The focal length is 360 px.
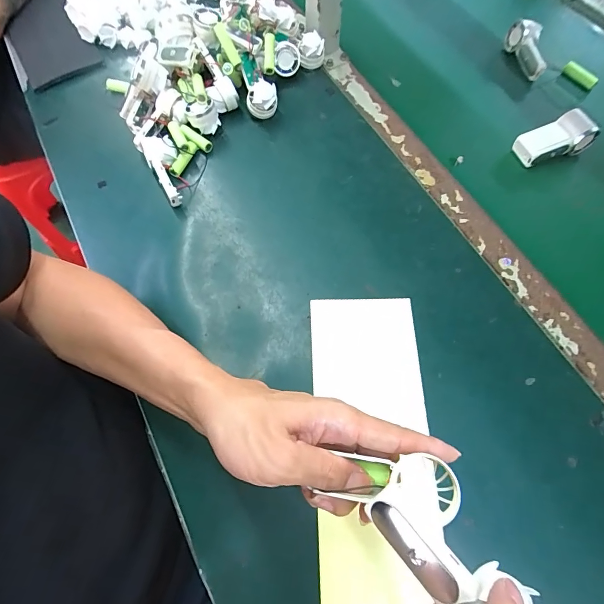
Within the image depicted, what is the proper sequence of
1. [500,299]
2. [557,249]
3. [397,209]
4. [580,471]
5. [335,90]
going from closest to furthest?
[580,471] → [500,299] → [397,209] → [557,249] → [335,90]

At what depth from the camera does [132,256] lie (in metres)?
0.464

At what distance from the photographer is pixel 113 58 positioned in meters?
0.584

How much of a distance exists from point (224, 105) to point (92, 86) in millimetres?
230

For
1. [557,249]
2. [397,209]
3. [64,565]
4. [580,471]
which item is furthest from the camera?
[557,249]

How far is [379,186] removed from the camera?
45.5 cm

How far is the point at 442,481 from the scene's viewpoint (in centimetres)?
23.7

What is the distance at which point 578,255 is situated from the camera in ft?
1.578

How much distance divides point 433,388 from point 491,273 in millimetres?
151

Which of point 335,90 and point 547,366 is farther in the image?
point 335,90

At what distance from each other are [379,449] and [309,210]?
30.9 centimetres

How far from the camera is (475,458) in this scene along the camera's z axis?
344mm

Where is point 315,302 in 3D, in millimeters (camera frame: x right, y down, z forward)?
(14, 1, 397)

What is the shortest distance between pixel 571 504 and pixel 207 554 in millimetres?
327

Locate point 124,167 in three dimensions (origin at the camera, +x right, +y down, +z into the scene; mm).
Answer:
(-236, -178, 479)

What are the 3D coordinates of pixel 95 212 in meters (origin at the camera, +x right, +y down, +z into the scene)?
(-0.270, -0.117, 0.472)

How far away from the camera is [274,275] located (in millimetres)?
416

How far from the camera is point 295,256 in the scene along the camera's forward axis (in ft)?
1.398

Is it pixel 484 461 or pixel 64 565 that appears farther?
pixel 484 461

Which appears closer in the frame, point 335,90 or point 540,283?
point 540,283

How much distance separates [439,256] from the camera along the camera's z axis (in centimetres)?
41.2

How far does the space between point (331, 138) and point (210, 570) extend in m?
0.508

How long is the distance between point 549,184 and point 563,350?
0.223 meters
